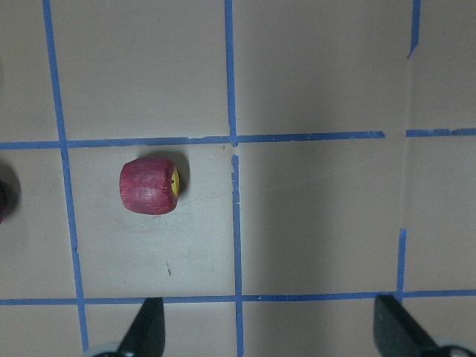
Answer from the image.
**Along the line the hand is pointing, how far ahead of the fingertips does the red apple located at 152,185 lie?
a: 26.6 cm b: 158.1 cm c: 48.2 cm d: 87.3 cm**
a: 26.6 cm

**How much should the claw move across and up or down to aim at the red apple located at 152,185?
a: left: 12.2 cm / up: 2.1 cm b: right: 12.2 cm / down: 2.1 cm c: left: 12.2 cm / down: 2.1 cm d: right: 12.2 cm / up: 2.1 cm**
a: left: 12.2 cm / up: 2.1 cm

